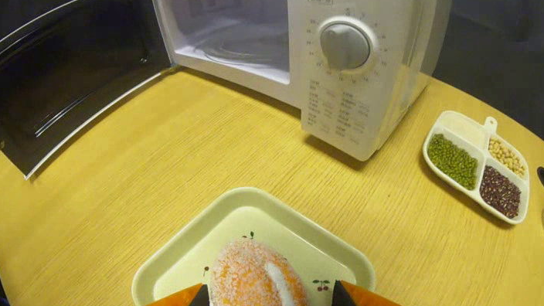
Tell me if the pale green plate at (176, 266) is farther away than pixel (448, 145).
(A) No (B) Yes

(A) No

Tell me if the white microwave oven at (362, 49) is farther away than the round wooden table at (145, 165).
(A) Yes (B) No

(B) No

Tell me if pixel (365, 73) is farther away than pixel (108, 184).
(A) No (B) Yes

(A) No

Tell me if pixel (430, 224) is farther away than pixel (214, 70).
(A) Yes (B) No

(B) No

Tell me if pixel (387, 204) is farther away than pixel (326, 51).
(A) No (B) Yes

(B) Yes

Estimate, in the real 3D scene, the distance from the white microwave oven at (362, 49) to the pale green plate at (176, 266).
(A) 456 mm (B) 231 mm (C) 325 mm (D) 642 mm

(B) 231 mm

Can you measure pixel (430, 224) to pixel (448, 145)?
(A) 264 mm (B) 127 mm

(B) 127 mm

